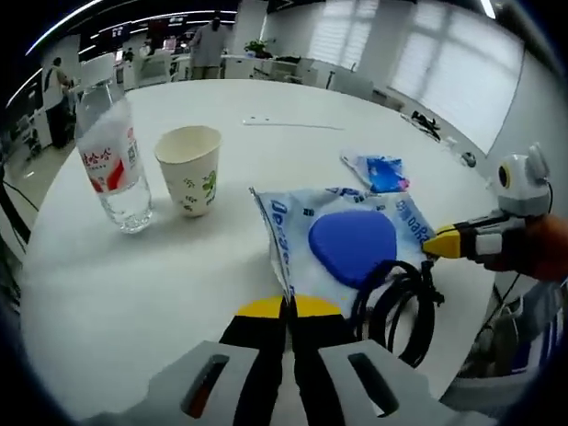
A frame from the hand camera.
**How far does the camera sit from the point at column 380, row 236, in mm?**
182 millimeters

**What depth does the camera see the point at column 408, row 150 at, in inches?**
21.7 inches

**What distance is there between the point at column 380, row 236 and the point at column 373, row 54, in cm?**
344.2 centimeters

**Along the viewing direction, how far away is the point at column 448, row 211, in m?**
0.345 meters

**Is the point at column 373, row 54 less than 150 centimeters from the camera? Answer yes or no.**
No

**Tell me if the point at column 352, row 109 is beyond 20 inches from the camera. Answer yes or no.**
Yes

